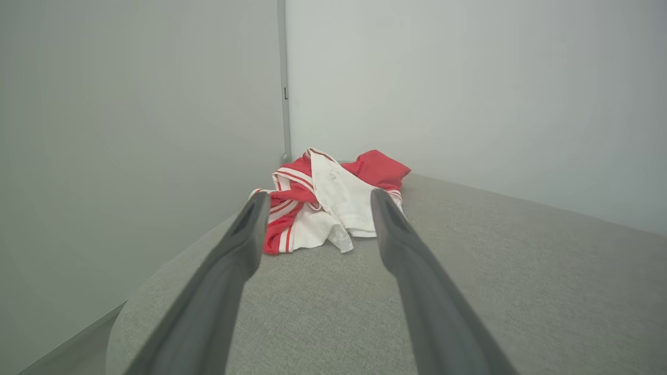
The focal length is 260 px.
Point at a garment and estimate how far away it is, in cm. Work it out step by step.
Position in the image: (320, 196)
Opposite edges: (329, 155), (332, 242)
Size in pixels = √((332 - 329)² + (242 - 155)²) = 87 px
Real size ≈ 12.4 cm
Distance from the camera = focal length · real size / size in pixels = 260 · 12.4 / 87 = 37.1 cm
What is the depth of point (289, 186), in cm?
37.1
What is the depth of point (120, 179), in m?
0.49
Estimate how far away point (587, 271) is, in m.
0.29
